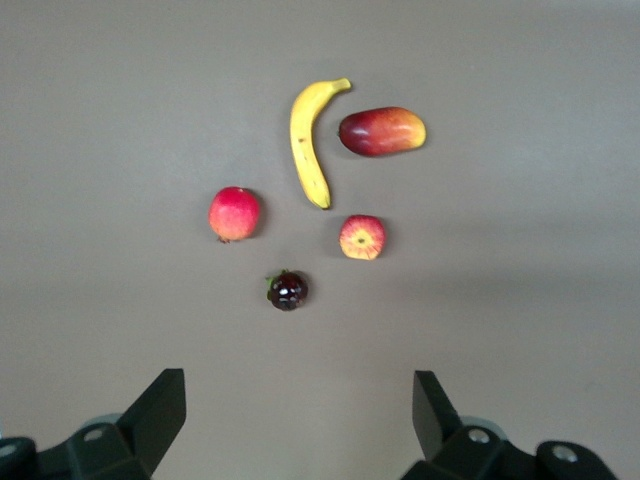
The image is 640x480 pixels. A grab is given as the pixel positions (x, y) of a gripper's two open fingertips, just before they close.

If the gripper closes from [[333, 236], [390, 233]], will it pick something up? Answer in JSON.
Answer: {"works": true}

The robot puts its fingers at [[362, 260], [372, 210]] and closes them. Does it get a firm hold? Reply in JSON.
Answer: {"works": true}

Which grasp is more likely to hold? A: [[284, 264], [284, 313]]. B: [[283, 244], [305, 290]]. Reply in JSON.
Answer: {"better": "A", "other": "finger_hits_object"}

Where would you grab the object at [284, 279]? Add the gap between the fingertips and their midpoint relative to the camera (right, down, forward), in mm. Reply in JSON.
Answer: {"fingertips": [[267, 274], [310, 303]], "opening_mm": 82, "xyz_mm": [-55, 71, 617]}

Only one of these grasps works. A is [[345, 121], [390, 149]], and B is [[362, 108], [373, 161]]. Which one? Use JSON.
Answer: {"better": "B", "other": "too_narrow"}

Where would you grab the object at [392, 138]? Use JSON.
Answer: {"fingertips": [[375, 103], [385, 161]]}

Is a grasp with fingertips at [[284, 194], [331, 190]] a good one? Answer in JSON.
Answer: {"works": false, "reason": "off_balance"}

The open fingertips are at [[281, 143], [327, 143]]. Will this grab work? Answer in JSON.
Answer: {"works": true}

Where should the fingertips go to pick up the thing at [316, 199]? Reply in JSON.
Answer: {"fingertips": [[286, 138], [321, 143]]}

